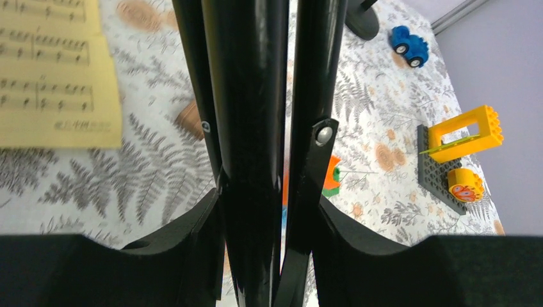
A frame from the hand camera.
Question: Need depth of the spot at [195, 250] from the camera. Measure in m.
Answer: 0.080 metres.

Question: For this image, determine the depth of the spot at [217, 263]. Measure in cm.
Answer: 10.9 centimetres.

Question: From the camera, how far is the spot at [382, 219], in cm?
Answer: 36.9 centimetres.

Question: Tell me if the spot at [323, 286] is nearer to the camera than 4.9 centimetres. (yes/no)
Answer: No.

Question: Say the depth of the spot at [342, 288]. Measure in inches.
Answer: 2.9 inches.

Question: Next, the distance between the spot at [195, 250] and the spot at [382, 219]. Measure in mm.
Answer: 340 millimetres.

